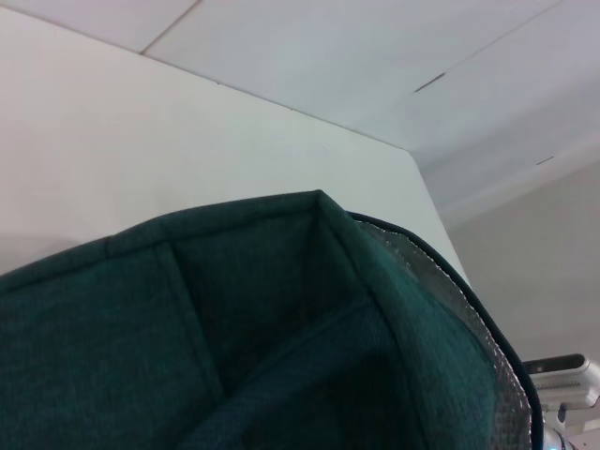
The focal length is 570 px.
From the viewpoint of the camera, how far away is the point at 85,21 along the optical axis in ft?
1.453

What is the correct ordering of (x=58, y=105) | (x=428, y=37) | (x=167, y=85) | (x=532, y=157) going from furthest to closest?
(x=532, y=157)
(x=428, y=37)
(x=167, y=85)
(x=58, y=105)

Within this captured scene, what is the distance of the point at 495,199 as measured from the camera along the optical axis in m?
1.632

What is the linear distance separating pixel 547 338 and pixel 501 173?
0.604 metres

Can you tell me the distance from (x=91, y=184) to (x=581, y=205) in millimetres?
1571

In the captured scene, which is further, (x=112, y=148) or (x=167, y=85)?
(x=167, y=85)

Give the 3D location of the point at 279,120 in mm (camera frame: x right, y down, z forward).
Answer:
(-17, -125, 663)

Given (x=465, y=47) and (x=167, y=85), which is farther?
(x=465, y=47)

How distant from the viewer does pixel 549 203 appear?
5.505ft

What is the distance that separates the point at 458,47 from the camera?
0.685 metres

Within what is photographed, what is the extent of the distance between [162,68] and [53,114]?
5.89 inches

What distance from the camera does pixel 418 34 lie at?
625 mm

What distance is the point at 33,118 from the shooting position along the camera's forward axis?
1.241 ft

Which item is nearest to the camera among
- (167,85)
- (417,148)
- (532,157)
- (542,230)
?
(167,85)

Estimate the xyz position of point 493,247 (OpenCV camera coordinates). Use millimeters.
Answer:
(607, 61, 1752)

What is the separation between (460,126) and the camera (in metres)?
0.959

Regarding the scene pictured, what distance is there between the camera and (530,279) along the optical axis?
1707 millimetres

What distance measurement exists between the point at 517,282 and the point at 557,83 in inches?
36.76

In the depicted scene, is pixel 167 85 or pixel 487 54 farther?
pixel 487 54

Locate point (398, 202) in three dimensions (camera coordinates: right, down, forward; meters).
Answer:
(0.159, -0.040, 0.867)

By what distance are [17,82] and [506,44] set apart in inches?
22.75

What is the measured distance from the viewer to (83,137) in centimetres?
40.7

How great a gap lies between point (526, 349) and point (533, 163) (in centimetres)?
62.5
